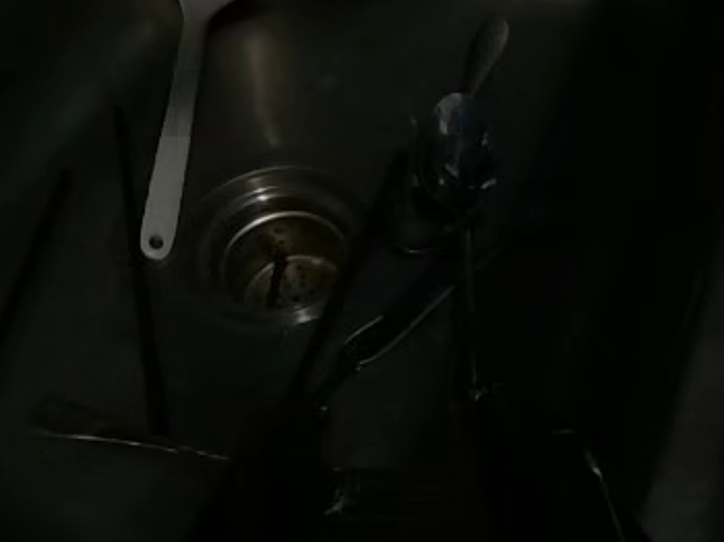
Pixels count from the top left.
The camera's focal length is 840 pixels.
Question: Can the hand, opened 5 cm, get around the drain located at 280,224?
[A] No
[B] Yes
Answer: [A] No

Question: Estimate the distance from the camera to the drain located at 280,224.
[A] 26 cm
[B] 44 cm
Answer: [B] 44 cm

